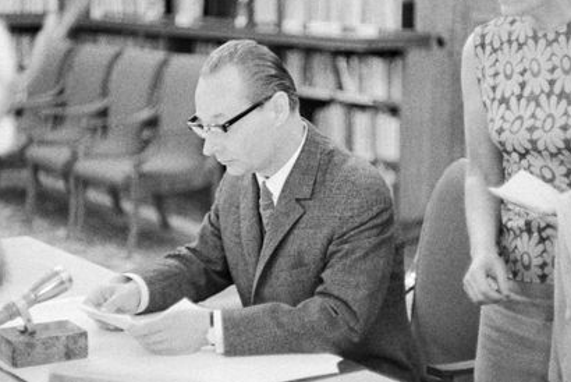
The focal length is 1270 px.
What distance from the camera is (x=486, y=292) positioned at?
7.29 feet

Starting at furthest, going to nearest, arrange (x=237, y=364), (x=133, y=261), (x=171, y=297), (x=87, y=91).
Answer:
(x=87, y=91)
(x=133, y=261)
(x=171, y=297)
(x=237, y=364)

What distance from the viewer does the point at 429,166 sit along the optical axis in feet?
21.8

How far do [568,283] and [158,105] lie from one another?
16.2 ft

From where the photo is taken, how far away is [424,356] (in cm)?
262

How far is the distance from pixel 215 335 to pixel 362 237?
0.34m

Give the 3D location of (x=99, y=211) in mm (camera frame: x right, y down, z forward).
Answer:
(-1141, 124, 7810)

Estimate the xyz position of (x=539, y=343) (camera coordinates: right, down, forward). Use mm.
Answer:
(453, 272, 2281)

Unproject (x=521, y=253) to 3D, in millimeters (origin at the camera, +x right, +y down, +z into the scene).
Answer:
(430, 113, 2321)

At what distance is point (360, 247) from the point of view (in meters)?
2.31

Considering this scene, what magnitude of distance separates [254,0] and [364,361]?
560 centimetres

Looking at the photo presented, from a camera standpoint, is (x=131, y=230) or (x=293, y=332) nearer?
(x=293, y=332)

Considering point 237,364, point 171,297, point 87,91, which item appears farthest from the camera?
point 87,91

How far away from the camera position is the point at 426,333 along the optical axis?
2.62 metres

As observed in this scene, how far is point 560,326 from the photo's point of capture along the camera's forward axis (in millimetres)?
2183

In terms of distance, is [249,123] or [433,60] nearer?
[249,123]

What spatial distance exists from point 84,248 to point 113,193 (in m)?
1.05

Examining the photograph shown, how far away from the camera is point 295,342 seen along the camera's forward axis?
2.20 metres

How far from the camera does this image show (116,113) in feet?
23.7

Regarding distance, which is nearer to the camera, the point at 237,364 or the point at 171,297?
the point at 237,364

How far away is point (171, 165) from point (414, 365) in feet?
13.4

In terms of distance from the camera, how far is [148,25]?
27.3ft

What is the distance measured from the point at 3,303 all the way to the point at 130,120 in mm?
4303
